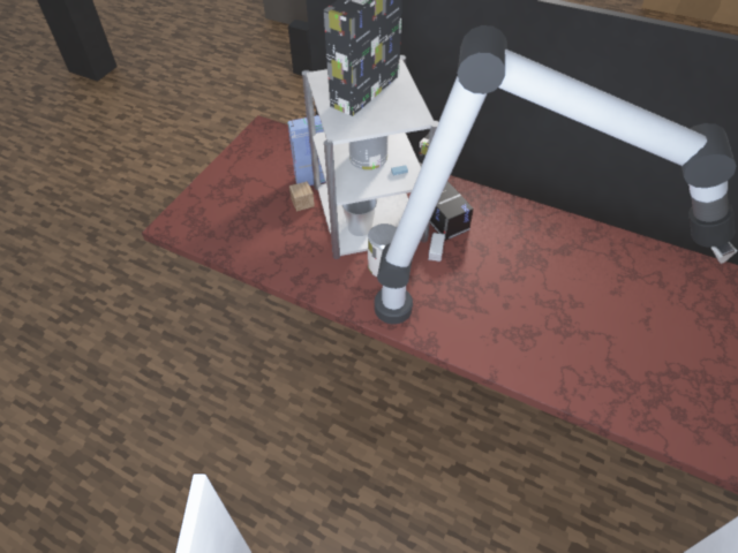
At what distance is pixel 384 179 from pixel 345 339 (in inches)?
34.88

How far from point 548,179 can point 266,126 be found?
863mm

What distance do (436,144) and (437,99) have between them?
974 millimetres

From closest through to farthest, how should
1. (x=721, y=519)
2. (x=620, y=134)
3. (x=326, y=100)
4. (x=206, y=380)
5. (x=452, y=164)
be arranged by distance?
(x=620, y=134) < (x=452, y=164) < (x=326, y=100) < (x=721, y=519) < (x=206, y=380)

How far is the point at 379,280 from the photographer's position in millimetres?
1189

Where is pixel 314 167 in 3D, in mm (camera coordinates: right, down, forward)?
(-137, -272, 1497)

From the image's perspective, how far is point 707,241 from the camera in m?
0.98

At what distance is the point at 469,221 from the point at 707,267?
0.53 metres

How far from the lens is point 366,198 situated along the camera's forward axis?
1.29 meters

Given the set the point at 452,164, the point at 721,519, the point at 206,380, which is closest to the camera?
the point at 452,164

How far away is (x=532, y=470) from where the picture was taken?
1.80 metres

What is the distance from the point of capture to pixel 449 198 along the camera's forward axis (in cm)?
142.5

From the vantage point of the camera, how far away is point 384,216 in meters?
1.48

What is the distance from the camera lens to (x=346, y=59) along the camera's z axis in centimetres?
110.7

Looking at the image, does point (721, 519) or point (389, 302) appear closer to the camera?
point (389, 302)

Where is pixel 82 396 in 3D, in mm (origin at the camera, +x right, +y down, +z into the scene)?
(-951, 400, 1951)

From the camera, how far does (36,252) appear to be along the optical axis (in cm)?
234.9

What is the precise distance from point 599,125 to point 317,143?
713 mm

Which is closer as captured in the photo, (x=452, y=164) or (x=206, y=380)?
(x=452, y=164)

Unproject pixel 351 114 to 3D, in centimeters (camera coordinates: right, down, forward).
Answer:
(-3.6, -32.2, 119.8)

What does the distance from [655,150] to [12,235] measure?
2426 mm

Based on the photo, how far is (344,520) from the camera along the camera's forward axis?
171.1 cm

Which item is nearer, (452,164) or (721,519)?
(452,164)
